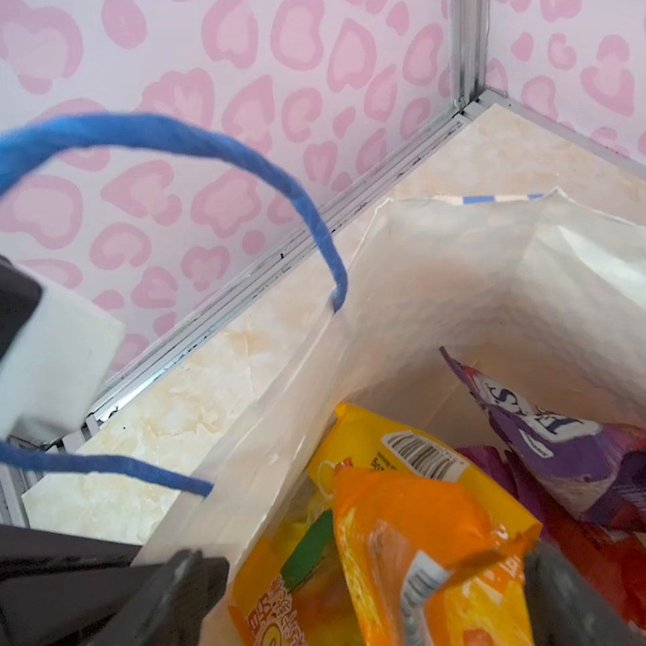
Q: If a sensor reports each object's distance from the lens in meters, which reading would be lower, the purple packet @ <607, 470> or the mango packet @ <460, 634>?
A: the mango packet
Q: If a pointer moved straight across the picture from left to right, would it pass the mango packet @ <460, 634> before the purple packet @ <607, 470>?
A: yes
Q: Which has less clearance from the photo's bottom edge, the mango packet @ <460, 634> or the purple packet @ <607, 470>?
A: the mango packet
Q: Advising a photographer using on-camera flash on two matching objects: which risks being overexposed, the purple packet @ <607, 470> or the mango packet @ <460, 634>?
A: the mango packet
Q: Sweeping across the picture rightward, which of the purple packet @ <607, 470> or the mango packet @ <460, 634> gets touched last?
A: the purple packet
